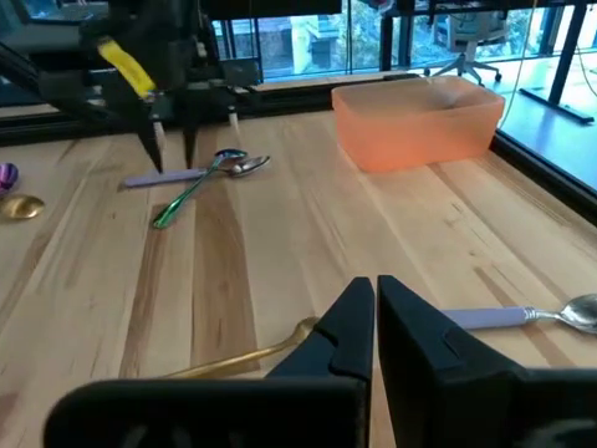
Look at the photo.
Tell me how far into the scene the lavender-handled spoon at 557,315 sits, measured from the camera. Answer: 26.9 cm
Which object lies further away from the lens, the surface at 215,82 or the gold spoon at 246,359? Answer: the surface at 215,82
Compute the depth of the surface at 0,382 in camera coordinates. Answer: 27.1 cm
